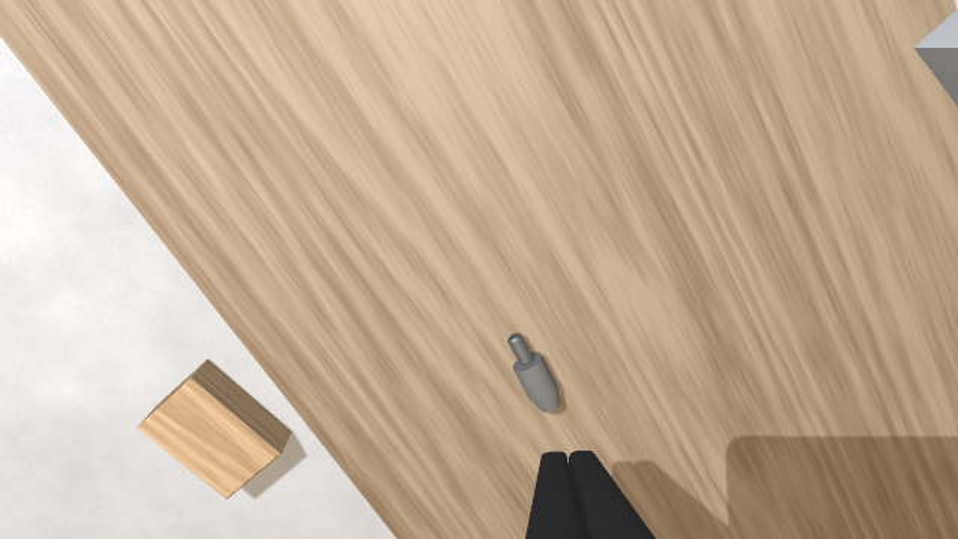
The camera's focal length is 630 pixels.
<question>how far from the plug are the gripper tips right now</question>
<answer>Approximately 0.055 m.</answer>
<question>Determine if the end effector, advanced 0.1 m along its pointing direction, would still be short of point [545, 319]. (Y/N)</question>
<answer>N.</answer>
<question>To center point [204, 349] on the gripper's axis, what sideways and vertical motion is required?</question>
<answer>0.120 m left; 0.003 m up.</answer>
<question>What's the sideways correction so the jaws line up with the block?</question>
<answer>0.113 m left.</answer>
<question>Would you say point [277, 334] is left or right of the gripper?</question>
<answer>Left.</answer>
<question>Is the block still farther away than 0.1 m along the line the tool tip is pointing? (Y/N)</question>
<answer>N.</answer>
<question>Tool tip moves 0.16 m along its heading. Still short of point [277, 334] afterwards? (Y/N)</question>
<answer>N.</answer>
